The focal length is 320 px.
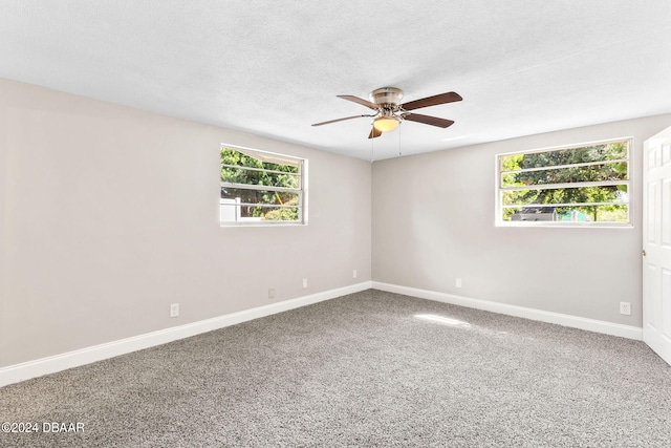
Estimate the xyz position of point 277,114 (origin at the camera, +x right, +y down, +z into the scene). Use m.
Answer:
(-0.59, -1.11, 3.26)

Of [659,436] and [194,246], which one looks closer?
[659,436]

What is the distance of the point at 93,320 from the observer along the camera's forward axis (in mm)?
2838

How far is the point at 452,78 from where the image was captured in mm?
2412

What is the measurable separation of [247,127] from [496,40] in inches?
105

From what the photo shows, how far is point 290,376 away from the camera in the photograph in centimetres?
256

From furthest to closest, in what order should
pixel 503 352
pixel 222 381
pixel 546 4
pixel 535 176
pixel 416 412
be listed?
pixel 535 176, pixel 503 352, pixel 222 381, pixel 416 412, pixel 546 4

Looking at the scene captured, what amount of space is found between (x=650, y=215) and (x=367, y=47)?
3.20m

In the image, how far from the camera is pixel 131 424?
1.95 meters

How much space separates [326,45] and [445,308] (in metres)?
3.74

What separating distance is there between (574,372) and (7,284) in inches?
177

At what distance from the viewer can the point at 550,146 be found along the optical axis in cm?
388

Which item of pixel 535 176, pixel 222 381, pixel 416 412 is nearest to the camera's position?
pixel 416 412

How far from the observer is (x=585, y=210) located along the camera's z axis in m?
3.78

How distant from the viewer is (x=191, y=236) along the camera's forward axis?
349 centimetres

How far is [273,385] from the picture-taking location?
2.41 m

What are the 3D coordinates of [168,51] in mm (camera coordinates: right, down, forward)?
(-1066, -1096, 2047)

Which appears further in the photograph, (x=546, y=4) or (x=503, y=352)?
(x=503, y=352)

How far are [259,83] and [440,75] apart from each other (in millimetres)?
1378

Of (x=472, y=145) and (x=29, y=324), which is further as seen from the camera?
(x=472, y=145)

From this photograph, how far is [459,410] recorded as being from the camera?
210 centimetres

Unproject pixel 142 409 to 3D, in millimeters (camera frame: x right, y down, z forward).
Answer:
(-1262, 1211, 2096)

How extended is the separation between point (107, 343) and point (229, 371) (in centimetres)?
123
